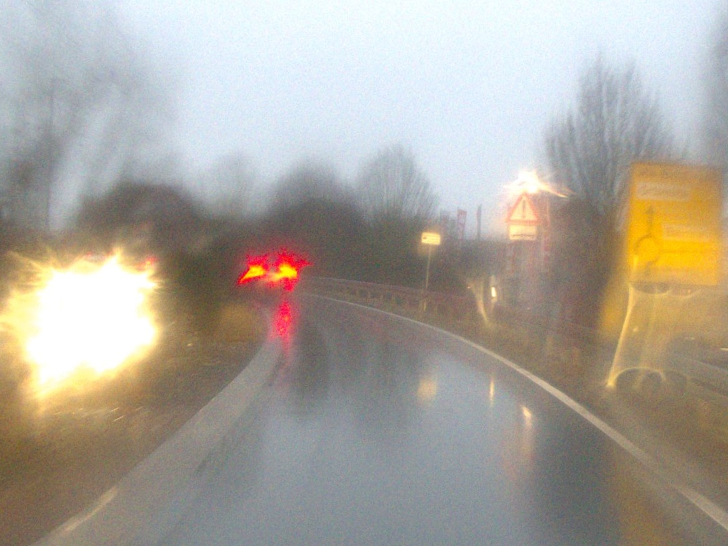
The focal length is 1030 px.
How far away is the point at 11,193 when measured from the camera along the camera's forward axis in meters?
7.49

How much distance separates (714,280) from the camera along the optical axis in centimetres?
1494

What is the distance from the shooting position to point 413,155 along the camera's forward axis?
5007cm

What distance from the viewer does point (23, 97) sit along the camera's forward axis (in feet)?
24.2

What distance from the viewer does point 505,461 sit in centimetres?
2214

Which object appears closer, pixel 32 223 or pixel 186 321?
pixel 32 223

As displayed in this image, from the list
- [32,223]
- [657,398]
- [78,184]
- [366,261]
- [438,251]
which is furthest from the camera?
[366,261]

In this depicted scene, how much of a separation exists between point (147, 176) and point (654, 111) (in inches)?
776

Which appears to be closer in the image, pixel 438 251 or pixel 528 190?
pixel 528 190

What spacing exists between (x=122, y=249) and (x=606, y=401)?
6638 millimetres

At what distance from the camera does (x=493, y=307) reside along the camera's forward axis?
2146cm

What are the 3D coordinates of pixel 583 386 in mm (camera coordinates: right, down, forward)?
(2994, 1477, 13853)

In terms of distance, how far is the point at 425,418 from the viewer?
32757 mm

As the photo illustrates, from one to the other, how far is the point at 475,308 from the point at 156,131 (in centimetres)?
1435

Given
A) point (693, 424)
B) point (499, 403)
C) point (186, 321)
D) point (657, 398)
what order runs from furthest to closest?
point (499, 403) > point (186, 321) > point (657, 398) > point (693, 424)

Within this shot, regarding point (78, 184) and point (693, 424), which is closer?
point (78, 184)

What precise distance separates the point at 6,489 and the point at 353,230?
142 ft

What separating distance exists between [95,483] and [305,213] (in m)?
52.5

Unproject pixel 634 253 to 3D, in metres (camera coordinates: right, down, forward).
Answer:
(3.97, -0.27, 14.83)

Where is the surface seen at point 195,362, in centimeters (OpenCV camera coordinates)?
(-227, 115, 1406)

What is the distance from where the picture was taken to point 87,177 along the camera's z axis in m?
7.32

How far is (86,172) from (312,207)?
52.0m

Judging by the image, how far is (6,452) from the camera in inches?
292
